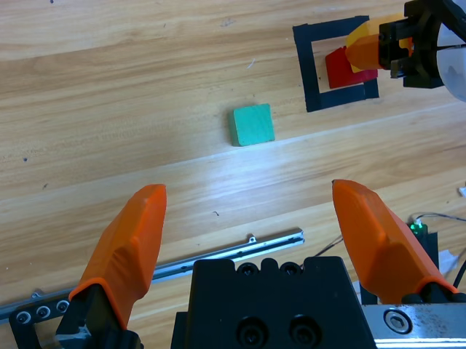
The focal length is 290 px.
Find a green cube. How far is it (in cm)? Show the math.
Location: (251, 126)
Edge pixels: (248, 107), (254, 143)
Apparent size = √((254 − 248)² + (143 − 107)²) = 36 px
Physical size ≈ 3.8 cm
Distance from the camera = focal length × physical size ÷ apparent size = 290 × 3.8 ÷ 36 = 30.6 cm
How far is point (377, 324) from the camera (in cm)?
6.7
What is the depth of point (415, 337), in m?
0.07
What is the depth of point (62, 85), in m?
0.30
